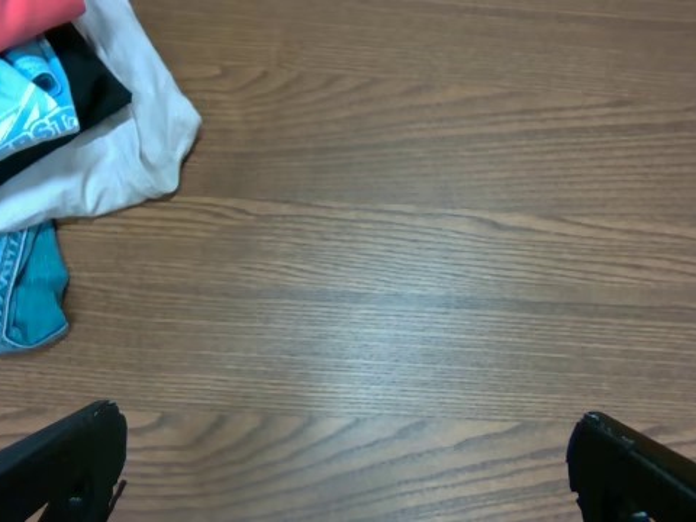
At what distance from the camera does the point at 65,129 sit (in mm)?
277

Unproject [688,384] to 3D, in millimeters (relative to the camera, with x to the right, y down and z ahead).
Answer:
(261, 95, 356)

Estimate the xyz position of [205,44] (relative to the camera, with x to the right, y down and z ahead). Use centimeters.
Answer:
(-12.5, -18.9, 41.0)

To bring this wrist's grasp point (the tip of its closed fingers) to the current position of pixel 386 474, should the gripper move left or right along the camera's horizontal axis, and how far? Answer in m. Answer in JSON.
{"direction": "right", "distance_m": 0.027}

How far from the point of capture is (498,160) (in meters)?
0.399

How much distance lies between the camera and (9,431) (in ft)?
1.016

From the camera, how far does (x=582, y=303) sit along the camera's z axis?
368mm

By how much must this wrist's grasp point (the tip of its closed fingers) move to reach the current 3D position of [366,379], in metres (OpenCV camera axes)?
(0.013, 0.051, 0.243)

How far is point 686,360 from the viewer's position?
361mm

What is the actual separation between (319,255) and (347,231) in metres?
0.030

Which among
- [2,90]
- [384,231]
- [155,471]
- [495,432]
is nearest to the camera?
[2,90]

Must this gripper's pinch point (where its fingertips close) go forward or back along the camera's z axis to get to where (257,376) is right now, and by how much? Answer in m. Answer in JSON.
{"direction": "forward", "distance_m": 0.238}

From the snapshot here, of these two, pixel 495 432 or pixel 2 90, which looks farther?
pixel 495 432

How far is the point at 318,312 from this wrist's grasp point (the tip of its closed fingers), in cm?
25.5

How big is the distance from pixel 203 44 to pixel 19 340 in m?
0.277

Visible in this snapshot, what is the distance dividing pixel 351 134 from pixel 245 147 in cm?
8.8

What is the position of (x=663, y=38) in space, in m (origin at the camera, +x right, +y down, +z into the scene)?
(0.309, -0.218, 0.454)

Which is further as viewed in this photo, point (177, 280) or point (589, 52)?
point (589, 52)

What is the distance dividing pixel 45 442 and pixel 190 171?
32.6cm

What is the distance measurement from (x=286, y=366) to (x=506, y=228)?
20.6 centimetres

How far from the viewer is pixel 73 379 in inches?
12.68

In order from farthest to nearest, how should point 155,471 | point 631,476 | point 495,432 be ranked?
point 495,432
point 155,471
point 631,476

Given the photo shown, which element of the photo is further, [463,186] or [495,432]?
[463,186]

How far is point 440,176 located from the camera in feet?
1.282

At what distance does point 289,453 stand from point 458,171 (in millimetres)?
255

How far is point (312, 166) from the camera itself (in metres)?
0.384

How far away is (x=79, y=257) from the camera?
346mm
